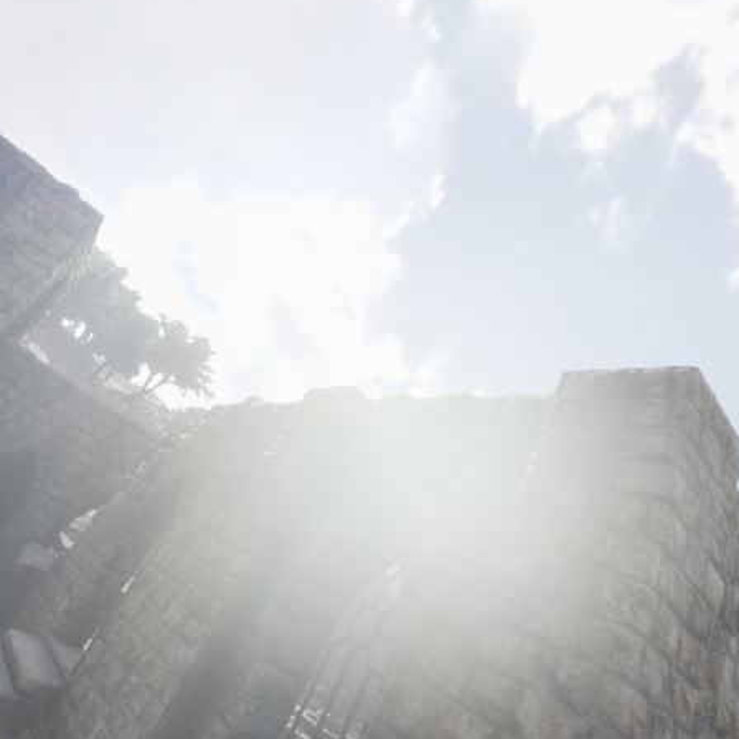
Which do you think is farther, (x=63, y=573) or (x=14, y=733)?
(x=63, y=573)

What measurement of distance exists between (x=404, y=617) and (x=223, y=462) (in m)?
6.30

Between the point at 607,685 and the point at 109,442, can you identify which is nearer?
the point at 607,685

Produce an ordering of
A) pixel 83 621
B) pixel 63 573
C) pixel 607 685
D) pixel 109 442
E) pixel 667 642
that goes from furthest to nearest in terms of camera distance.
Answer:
1. pixel 109 442
2. pixel 63 573
3. pixel 83 621
4. pixel 667 642
5. pixel 607 685

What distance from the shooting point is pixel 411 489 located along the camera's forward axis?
6604 millimetres

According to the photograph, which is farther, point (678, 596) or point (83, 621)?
point (83, 621)

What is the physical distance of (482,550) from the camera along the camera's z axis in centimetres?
535

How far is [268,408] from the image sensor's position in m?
11.0

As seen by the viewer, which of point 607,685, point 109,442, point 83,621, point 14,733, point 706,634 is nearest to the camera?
point 607,685

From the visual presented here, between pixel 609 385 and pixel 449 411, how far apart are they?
2.29 meters

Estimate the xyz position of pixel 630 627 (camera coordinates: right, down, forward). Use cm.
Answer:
(183, 182, 373)

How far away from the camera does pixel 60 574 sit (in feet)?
41.0

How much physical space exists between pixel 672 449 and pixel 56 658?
10937 millimetres

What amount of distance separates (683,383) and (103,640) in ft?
32.5

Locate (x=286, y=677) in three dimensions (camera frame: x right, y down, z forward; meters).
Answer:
(-1.00, 3.72, 6.30)

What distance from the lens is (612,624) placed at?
381 cm

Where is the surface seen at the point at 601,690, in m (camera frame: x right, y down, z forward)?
(1.57, 2.18, 3.59)

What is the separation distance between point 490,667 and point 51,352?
195 feet

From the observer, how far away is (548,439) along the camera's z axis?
5.24 meters

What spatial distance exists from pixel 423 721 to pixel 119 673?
19.5 ft

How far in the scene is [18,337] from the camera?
19.1m

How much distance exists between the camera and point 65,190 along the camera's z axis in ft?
52.0

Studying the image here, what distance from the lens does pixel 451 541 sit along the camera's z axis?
5672mm
